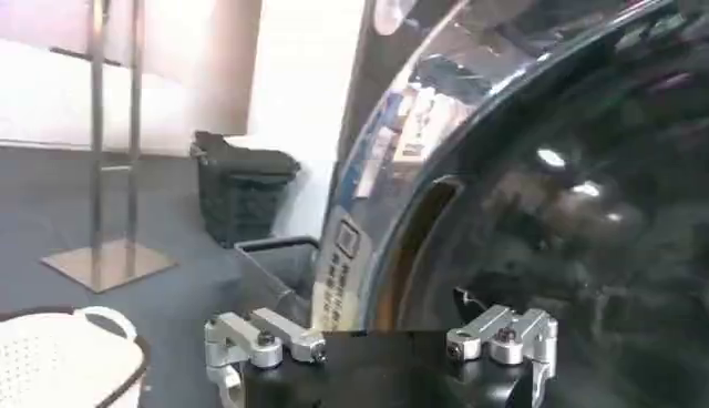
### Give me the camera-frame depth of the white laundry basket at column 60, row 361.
637 mm

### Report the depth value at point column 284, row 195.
1727 mm

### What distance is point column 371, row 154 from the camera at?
218 mm

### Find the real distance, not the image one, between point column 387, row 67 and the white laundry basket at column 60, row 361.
765 mm

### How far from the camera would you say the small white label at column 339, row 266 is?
246 mm

